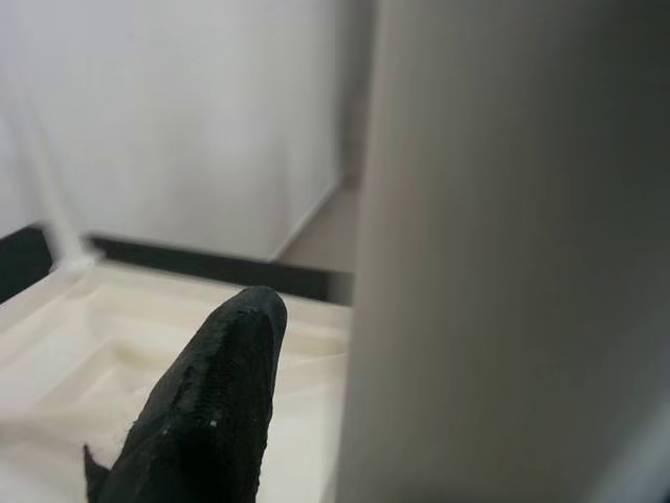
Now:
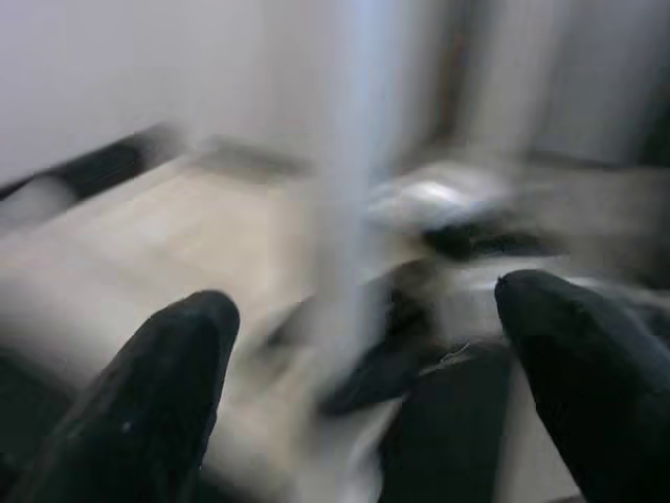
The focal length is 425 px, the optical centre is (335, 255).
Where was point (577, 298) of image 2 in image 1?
on the gripper
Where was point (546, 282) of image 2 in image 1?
on the gripper
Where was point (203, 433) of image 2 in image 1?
on the gripper
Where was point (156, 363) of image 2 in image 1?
on the gripper
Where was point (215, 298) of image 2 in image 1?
on the gripper
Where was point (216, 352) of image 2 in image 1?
on the gripper
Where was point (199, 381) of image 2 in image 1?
on the gripper
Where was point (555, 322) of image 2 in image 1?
on the gripper
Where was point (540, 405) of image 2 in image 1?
on the gripper
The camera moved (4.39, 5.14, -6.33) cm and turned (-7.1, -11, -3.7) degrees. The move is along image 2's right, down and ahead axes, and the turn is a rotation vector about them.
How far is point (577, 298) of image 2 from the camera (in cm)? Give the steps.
In image 1: it moves with the camera, so can't triangulate
Depth ≈ 7.3 cm
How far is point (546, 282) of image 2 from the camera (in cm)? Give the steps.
In image 1: it moves with the camera, so can't triangulate
Depth ≈ 8.2 cm
